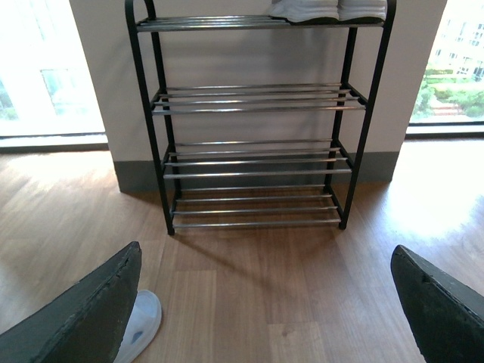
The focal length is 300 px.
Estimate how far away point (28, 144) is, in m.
1.289
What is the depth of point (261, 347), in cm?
57.5
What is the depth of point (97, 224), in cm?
87.9
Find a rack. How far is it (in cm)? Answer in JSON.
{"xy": [286, 200], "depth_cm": 97.2}
